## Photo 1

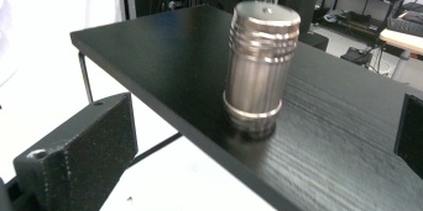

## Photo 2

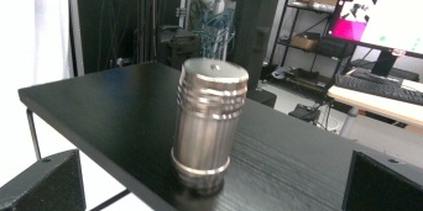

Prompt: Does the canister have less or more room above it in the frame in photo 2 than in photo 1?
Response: more

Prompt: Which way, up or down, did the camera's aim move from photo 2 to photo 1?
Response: down

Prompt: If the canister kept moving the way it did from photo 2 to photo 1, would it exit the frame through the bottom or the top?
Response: the top

